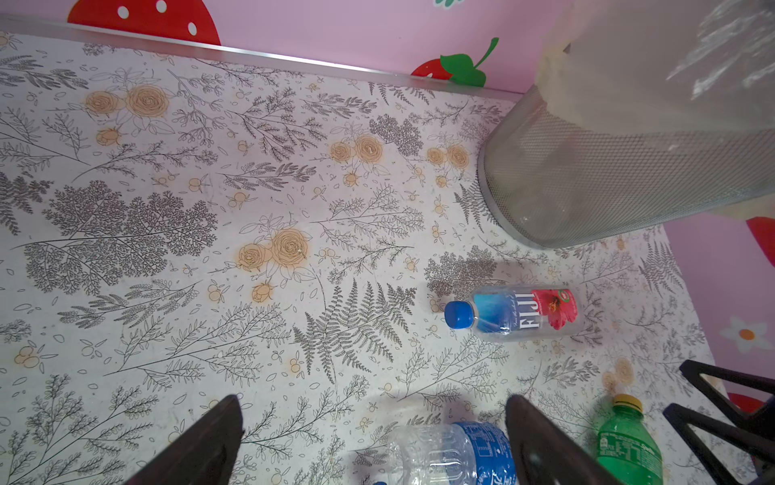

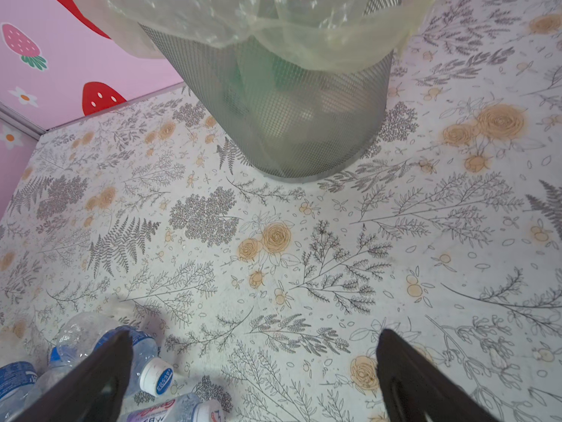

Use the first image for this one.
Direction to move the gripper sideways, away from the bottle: left.
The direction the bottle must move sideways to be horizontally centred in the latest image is right.
